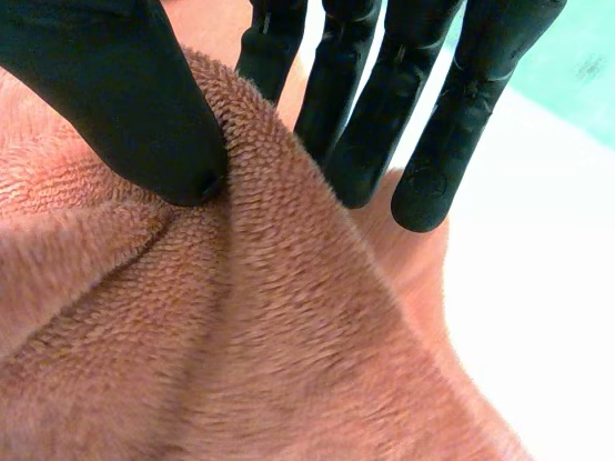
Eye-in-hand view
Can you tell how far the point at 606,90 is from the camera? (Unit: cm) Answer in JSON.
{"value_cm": 54.6}
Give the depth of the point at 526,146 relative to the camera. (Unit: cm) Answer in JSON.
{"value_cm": 42.9}
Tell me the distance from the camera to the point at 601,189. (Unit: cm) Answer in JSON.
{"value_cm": 42.5}
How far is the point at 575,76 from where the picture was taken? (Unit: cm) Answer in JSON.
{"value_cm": 55.8}
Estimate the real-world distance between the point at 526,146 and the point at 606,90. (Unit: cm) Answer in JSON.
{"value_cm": 21.5}
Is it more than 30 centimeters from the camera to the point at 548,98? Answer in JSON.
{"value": true}
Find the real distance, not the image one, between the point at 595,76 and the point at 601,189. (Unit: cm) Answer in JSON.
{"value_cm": 20.9}
